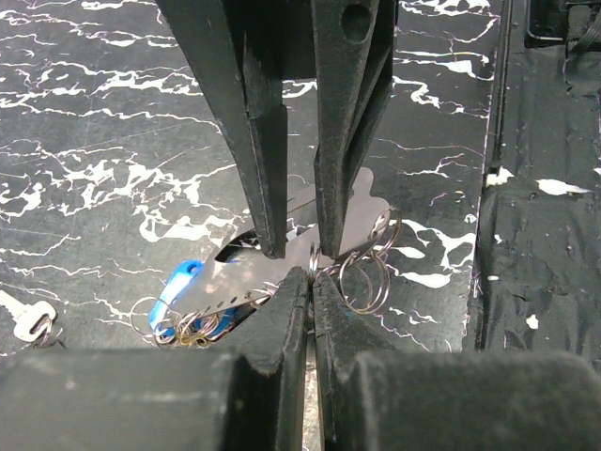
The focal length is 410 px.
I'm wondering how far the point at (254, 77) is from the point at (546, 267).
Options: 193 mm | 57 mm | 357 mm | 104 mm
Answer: 193 mm
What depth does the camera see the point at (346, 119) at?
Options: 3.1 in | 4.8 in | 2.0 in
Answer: 4.8 in
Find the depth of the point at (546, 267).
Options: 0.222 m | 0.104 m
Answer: 0.222 m
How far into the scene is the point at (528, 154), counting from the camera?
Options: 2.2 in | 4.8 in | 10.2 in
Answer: 10.2 in
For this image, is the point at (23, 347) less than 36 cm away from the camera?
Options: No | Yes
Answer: Yes
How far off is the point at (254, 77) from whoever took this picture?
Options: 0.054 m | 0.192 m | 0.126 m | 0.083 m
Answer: 0.126 m
